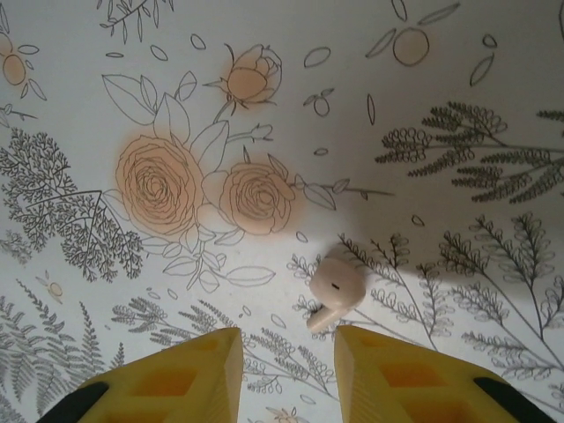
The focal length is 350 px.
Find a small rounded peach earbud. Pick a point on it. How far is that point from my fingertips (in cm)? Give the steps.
Where the fingertips would meet: at (288, 342), depth ≈ 9.3 cm
Small rounded peach earbud: at (337, 285), depth ≈ 11.0 cm
Forward = object depth − fingertip depth = 11.0 − 9.3 = 1.7 cm
Right of the fingertips ≈ 1.6 cm
Down from the fingertips ≈ -1.2 cm
Straight-line distance = √(forward² + right² + down²) = √(1.7² + 1.6² + (-1.2)²) = 2.6 cm
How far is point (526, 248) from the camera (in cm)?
9.6
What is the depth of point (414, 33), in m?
0.09
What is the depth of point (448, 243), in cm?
10.3
